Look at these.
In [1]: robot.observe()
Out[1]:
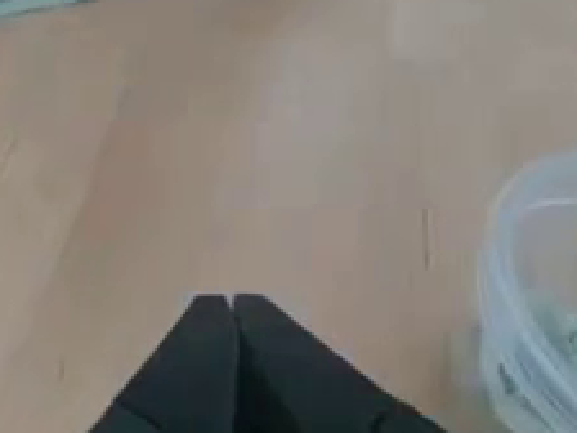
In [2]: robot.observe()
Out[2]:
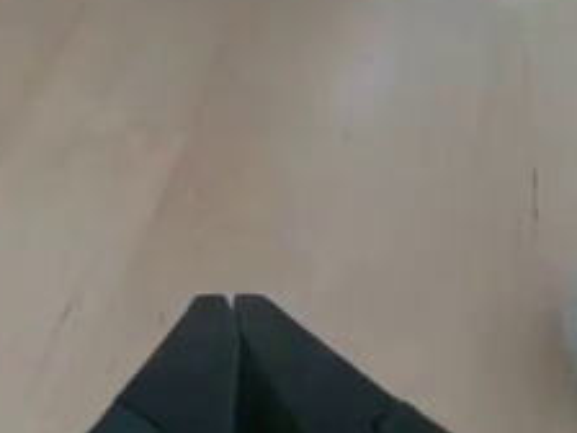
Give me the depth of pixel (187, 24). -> 29.2 centimeters.
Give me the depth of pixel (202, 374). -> 8.1 centimeters.
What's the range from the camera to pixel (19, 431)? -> 19.1 centimeters.
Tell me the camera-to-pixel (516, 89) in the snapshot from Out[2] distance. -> 32.3 centimeters.
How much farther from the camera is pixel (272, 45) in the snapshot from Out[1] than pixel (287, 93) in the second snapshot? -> 5.3 centimeters.
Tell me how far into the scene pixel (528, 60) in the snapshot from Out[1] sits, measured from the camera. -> 39.0 centimeters.
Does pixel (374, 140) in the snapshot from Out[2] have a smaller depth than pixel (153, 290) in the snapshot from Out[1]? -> No.
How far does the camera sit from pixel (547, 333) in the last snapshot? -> 25.9 centimeters.
